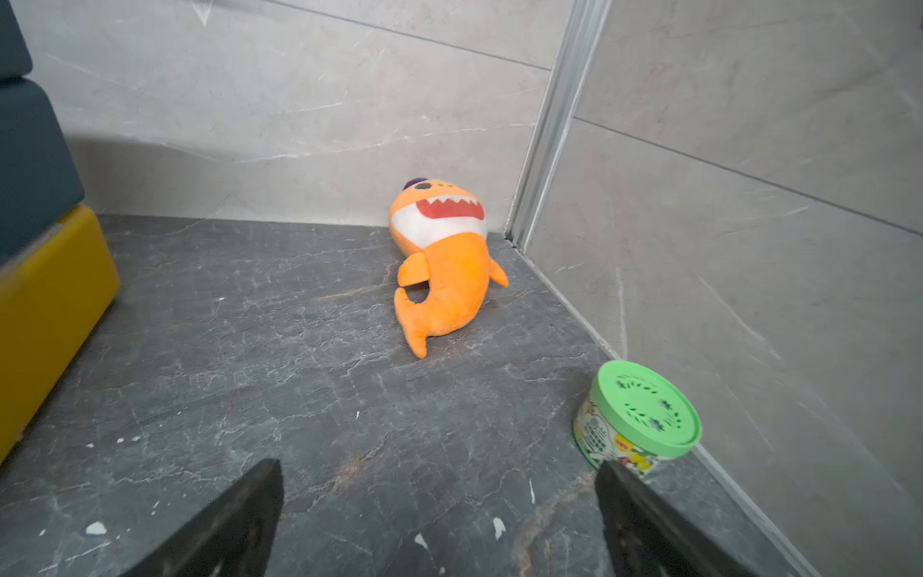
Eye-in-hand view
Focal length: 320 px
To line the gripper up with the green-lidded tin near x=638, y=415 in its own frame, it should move 13 cm right and 8 cm down.
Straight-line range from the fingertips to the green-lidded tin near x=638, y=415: 18 cm.
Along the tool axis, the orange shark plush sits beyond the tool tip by 24 cm.
